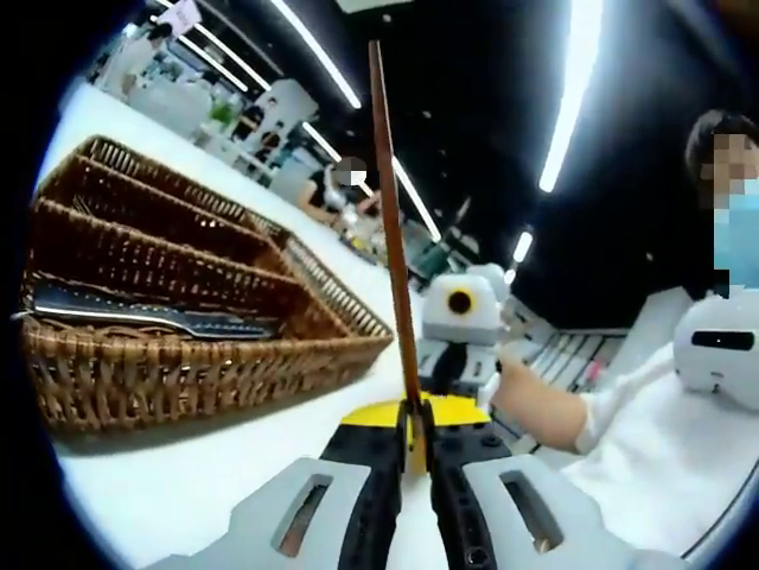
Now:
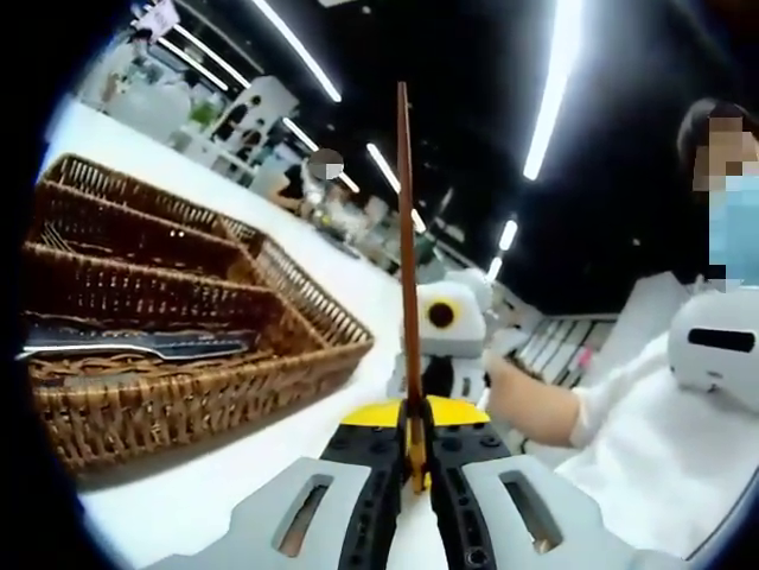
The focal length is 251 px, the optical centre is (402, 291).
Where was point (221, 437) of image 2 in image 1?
[245, 413]
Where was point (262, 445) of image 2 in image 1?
[284, 425]
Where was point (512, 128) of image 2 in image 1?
[529, 140]
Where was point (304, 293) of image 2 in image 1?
[326, 290]
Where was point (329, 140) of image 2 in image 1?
[348, 146]
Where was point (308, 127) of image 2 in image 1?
[328, 133]
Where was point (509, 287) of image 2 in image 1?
[522, 300]
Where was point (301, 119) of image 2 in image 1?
[321, 124]
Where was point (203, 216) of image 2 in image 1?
[231, 210]
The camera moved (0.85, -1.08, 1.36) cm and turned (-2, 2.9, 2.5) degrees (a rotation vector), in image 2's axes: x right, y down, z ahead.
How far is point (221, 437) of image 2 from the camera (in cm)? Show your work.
Match in image 1: (245, 413)
Lens distortion: too large to triangulate
Depth ≈ 9.4 cm
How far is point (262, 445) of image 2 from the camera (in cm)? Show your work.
Match in image 1: (284, 425)
Lens distortion: too large to triangulate
Depth ≈ 11.3 cm
